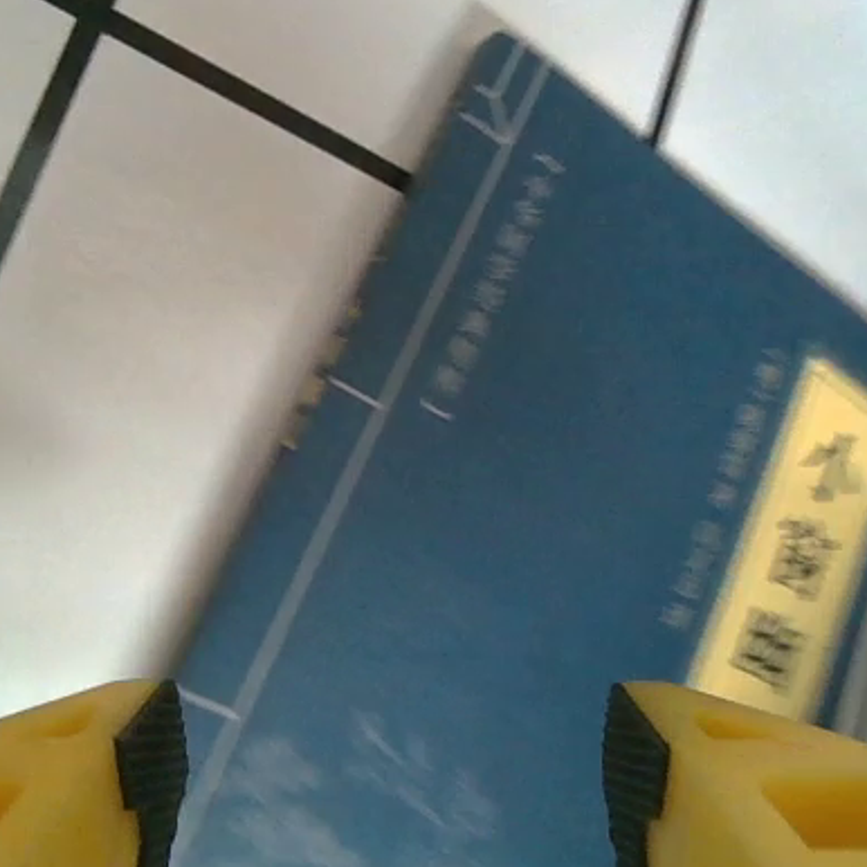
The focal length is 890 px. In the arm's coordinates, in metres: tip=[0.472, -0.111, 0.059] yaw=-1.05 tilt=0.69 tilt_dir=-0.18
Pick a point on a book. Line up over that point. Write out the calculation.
Book: at (605, 450)
Spot straight below the gripper: (267, 651)
Gap right in the picture: about 0.060 m
Gap up in the picture: about 0.029 m
Picture right, in the arm's axes = (cos(yaw), sin(yaw)) = (cos(-1.05), sin(-1.05)) = (0.498, -0.867)
Picture up, in the arm's axes = (-sin(yaw), cos(yaw)) = (0.867, 0.498)
Move = gap right * picture right + gap up * picture up = 0.060 * (0.498, -0.867) + 0.029 * (0.867, 0.498) = (0.055, -0.038) m
Goal = tip + move = (0.472, -0.111) + (0.055, -0.038) = (0.527, -0.149) m
Length of the move = sqrt(0.055^2 + (-0.038)^2) = 0.067 m
Lined up before moving (within 0.02 m)? 0.067 >= 0.02, so no
